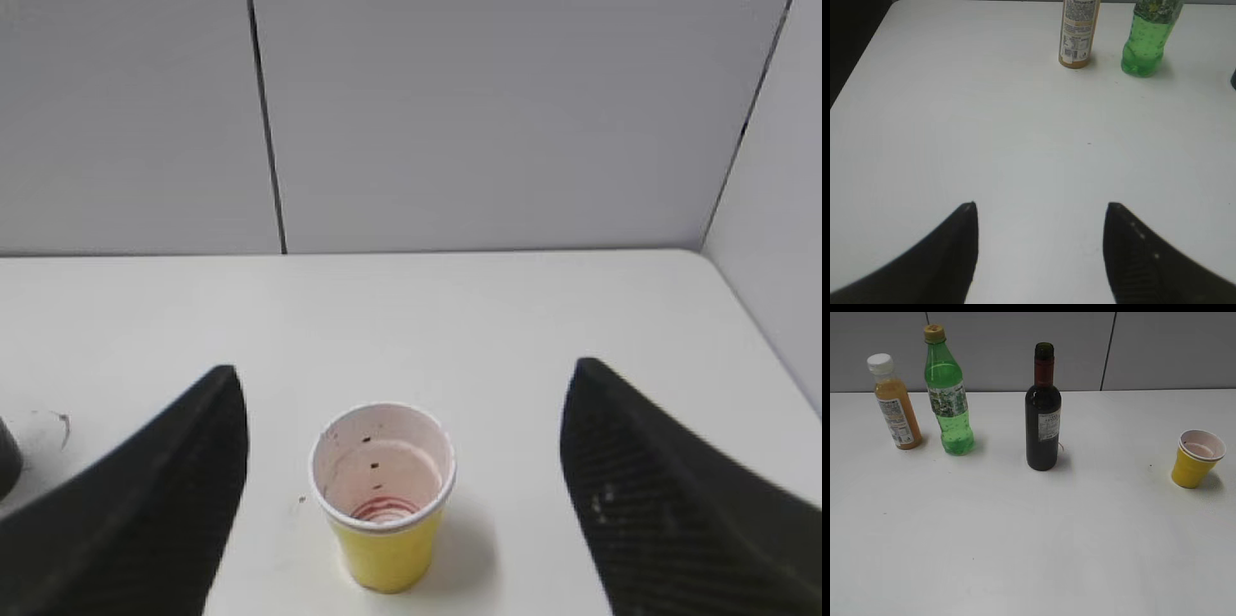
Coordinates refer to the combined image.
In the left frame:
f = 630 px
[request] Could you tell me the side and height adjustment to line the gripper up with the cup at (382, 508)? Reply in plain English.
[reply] Move the gripper 0.5 inches left and 7.4 inches down.
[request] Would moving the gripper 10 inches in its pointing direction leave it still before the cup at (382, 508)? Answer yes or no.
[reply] no
